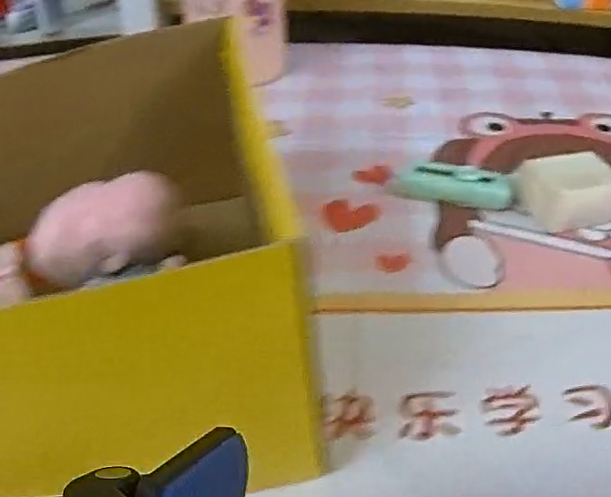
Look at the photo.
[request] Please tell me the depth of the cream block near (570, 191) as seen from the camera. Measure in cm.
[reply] 36.4
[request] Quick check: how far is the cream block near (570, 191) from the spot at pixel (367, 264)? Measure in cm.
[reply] 12.3
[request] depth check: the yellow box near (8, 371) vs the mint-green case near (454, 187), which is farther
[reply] mint-green case
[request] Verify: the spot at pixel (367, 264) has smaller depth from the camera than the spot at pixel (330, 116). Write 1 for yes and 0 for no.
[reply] 1
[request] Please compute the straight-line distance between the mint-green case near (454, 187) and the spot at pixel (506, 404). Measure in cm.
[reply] 15.7
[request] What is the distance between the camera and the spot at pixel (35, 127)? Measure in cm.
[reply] 36.4
